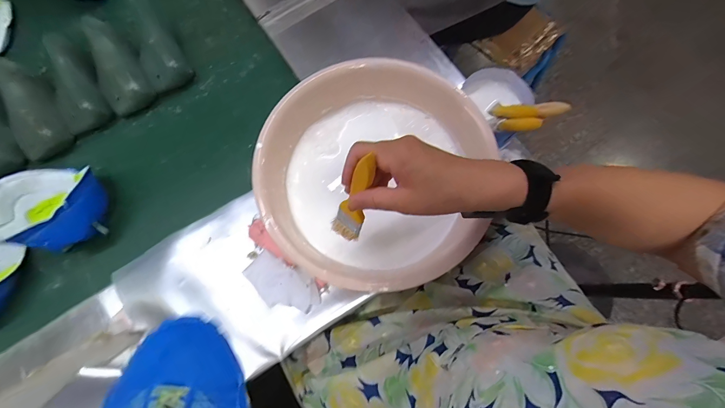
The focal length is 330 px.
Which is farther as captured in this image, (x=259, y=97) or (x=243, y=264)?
(x=259, y=97)

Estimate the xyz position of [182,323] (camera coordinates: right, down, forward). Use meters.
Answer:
(-0.248, 0.164, 0.453)

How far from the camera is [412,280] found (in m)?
0.391

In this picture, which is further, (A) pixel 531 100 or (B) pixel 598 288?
(B) pixel 598 288

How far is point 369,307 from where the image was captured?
0.581 metres

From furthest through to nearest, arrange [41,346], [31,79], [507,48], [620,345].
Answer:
[507,48]
[31,79]
[41,346]
[620,345]

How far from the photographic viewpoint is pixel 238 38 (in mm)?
673

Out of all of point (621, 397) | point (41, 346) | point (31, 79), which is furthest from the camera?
point (31, 79)

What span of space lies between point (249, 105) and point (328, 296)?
381 millimetres

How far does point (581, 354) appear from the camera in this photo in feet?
0.811

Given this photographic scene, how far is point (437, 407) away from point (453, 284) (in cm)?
25.2

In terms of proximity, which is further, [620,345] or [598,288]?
[598,288]

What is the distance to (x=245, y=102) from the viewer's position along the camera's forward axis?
24.43 inches

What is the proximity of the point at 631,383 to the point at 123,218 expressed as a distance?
2.270ft

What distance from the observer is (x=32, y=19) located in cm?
70.4

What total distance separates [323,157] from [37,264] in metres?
0.516

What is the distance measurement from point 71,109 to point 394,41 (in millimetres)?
616

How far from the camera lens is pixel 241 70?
0.644 m

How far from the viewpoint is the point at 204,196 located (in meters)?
0.604

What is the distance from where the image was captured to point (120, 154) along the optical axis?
23.91 inches

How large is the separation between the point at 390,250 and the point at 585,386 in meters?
0.272

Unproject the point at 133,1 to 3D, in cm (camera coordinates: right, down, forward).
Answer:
(-43.7, -38.6, 62.7)

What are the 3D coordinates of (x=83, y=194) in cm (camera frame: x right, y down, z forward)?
(-43.7, -1.5, 51.5)
